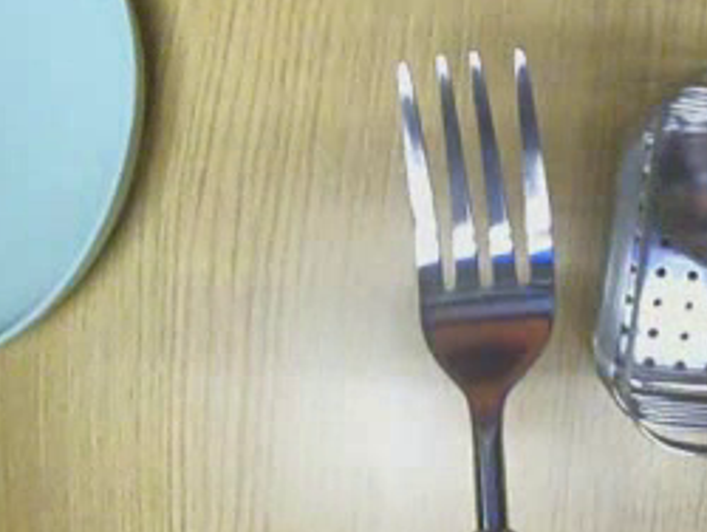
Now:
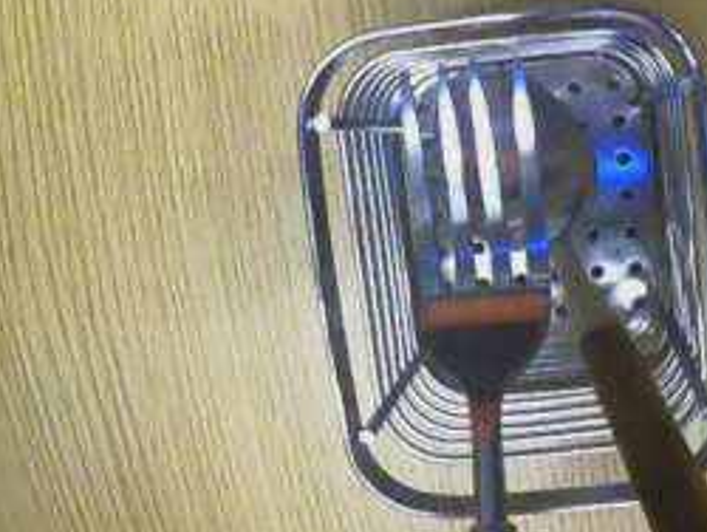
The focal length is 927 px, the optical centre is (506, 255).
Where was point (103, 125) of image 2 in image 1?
[332, 91]
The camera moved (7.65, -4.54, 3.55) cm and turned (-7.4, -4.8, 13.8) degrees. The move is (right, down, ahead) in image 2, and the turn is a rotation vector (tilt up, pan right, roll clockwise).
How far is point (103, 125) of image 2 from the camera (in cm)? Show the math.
In image 1: (332, 91)
Lens distortion: too large to triangulate
Depth ~ 27.9 cm
